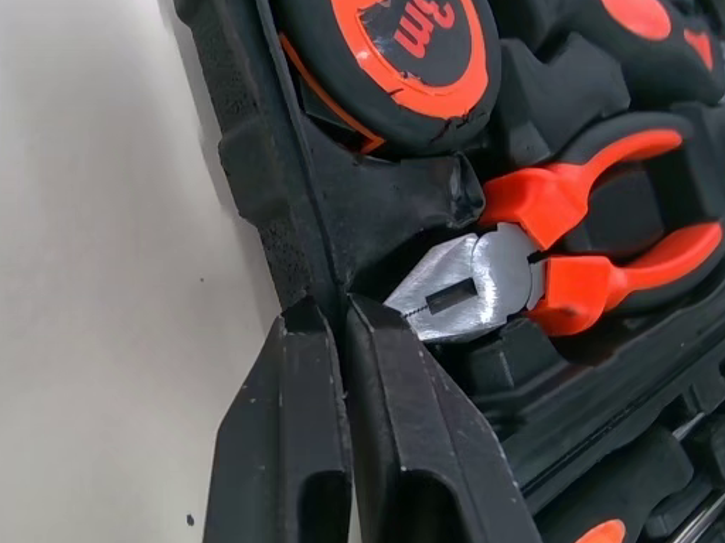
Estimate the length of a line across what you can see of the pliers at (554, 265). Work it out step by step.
Physical size ≈ 4.2 cm
Edge pixels: (521, 169), (577, 331)
Size in the image = √((577 - 521)² + (331 - 169)²) = 171 px
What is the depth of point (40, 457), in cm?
9.7
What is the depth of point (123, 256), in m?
0.109
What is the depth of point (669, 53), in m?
0.174
